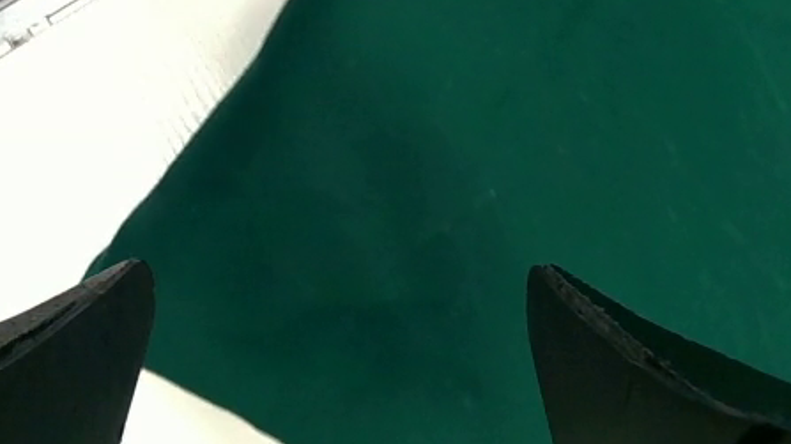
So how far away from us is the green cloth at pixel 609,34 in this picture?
Somewhere near 8.5 in.
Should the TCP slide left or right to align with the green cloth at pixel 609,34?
Easy: right.
